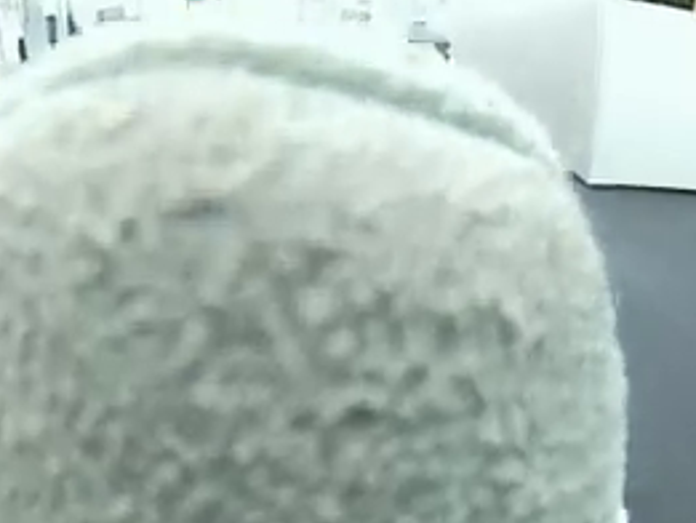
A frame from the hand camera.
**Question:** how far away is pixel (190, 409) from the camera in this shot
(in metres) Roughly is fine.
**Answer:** 0.04

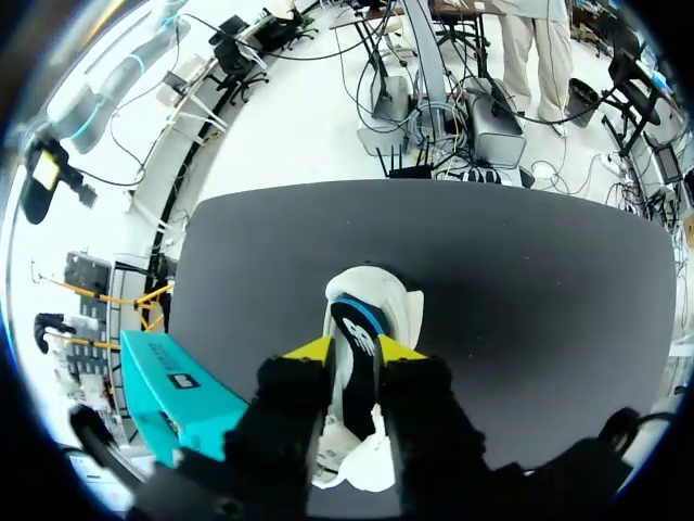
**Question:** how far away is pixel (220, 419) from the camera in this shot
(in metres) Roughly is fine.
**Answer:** 0.24

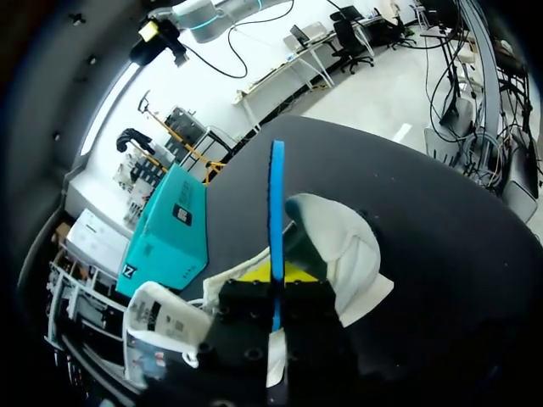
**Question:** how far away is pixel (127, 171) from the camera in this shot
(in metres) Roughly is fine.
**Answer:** 2.55

